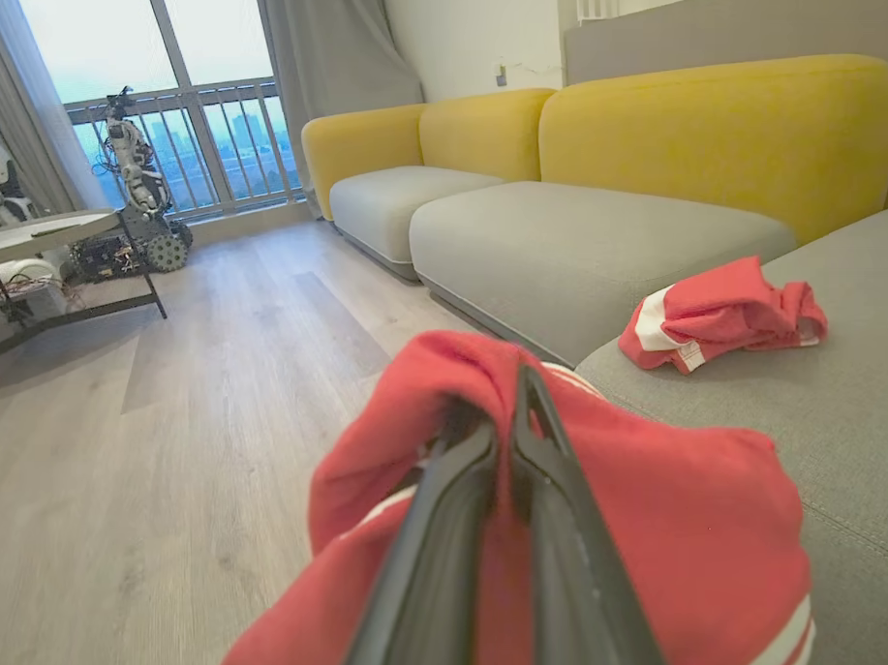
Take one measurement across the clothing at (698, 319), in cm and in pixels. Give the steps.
Actual span ~ 22.0 cm
Endpoints: (620, 337), (811, 294)
Span in the image = sqrt((811 - 620)**2 + (337 - 294)**2) = 196 px
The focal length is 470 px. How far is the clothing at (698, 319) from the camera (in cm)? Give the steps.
Distance from the camera = focal length * actual span / span in the image = 470 * 22.0 / 196 = 52.8 cm
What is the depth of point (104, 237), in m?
2.729
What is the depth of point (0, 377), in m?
1.647
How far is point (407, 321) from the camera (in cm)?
167.2
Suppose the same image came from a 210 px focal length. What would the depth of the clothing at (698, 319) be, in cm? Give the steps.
Distance from the camera = focal length * actual span / span in the image = 210 * 22.0 / 196 = 23.6 cm
